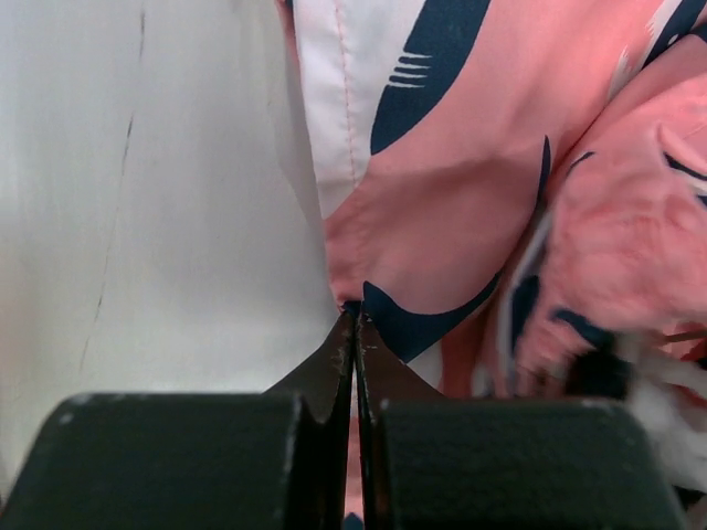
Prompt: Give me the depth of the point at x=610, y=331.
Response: Close to 10.3 centimeters.

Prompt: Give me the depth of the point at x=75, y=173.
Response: Close to 10.4 centimeters.

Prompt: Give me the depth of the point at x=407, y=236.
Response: Close to 13.4 centimeters.

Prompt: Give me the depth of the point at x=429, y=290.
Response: Close to 14.0 centimeters.

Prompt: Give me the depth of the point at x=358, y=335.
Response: Close to 11.7 centimeters.

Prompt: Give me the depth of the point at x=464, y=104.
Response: Close to 12.4 centimeters.

